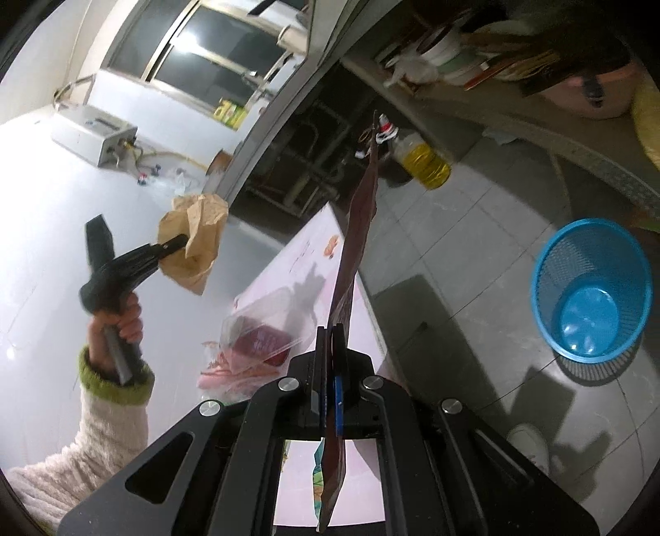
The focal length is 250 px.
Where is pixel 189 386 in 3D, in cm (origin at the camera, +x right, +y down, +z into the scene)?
(-41.1, 34.2, 62.3)

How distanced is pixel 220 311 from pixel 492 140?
51.86 inches

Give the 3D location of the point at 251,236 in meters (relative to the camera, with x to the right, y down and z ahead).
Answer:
(-0.428, -0.208, 1.387)

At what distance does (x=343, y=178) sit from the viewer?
1.538 metres

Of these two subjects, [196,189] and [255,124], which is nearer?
[255,124]

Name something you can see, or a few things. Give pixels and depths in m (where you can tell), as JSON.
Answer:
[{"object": "grey tiled floor", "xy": [453, 230], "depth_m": 0.837}, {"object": "fuzzy cream sleeve", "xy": [83, 445]}, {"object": "yellow oil bottle", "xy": [420, 158], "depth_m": 0.936}, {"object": "flat dark maroon wrapper", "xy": [354, 256]}, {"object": "clear plastic clamshell", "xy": [264, 330]}, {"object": "blue mesh wastebasket", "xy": [590, 288]}]

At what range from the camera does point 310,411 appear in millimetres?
72

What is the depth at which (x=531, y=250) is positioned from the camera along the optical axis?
0.541 meters

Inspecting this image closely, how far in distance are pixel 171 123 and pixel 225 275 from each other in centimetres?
127.4

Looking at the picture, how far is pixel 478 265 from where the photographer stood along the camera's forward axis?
689 millimetres

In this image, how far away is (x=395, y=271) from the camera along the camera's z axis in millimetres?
1019

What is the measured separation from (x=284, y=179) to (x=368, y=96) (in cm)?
80.5

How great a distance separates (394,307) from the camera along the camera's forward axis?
0.935 m

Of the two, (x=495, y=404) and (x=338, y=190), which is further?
(x=338, y=190)

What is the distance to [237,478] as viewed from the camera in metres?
0.041

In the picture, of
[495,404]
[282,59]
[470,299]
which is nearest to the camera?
[495,404]

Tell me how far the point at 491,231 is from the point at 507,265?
147mm

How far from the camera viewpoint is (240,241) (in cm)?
129.4
